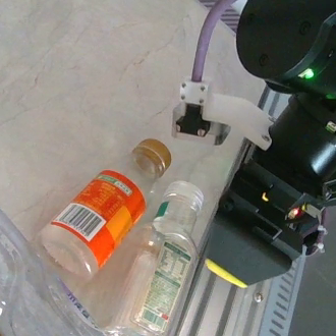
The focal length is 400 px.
(1) Looking at this frame, should the TCP go left to align with the orange-label bottle located at [94, 221]? Write 1 for yes and 0 for no.
Solution: 1
